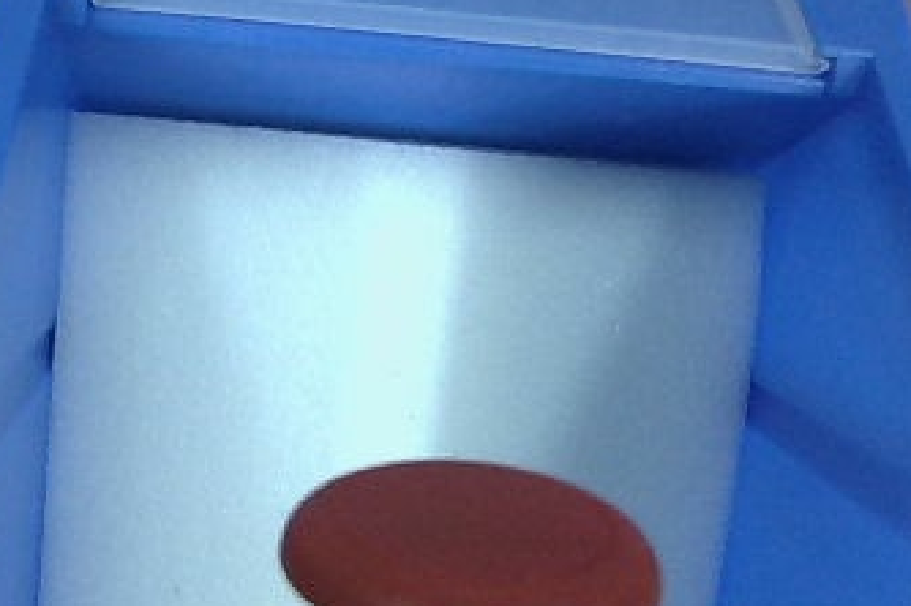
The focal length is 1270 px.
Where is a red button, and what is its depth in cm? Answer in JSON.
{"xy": [462, 571], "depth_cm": 13.5}
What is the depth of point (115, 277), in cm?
30.8
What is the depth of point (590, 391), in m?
0.32
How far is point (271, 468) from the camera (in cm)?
31.7
